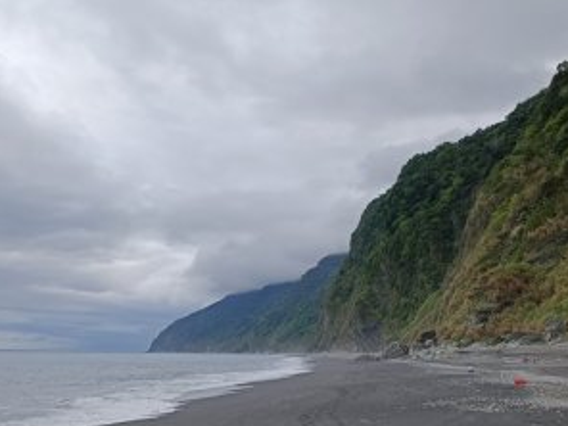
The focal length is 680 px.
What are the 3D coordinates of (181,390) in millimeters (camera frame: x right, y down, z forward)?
(-4665, 8156, 30969)

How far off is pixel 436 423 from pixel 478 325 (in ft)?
139

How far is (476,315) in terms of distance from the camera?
53049mm

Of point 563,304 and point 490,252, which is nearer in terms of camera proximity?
point 563,304

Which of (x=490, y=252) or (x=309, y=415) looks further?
(x=490, y=252)

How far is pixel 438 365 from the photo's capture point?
128 feet

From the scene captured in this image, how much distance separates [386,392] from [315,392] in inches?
131

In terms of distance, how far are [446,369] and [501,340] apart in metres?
14.2

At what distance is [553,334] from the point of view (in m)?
38.1

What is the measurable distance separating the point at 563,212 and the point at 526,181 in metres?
12.2

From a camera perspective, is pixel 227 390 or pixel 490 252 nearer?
pixel 227 390

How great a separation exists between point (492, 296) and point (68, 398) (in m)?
34.8

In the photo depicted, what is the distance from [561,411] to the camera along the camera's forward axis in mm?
12319

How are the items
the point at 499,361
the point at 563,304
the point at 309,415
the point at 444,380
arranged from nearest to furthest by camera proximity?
1. the point at 309,415
2. the point at 444,380
3. the point at 499,361
4. the point at 563,304

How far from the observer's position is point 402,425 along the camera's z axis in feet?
41.8

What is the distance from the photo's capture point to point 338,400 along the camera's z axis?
19.8 m

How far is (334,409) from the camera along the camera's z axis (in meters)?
17.0

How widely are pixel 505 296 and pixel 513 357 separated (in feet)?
54.3

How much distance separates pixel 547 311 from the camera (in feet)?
139

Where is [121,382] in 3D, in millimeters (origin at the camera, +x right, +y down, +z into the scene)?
(-9670, 10225, 40782)

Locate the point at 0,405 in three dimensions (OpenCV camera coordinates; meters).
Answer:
(-10.19, 7.00, 24.80)

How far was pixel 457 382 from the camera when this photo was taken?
2315 cm

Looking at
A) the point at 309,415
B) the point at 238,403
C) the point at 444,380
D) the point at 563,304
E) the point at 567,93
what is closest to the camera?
the point at 309,415
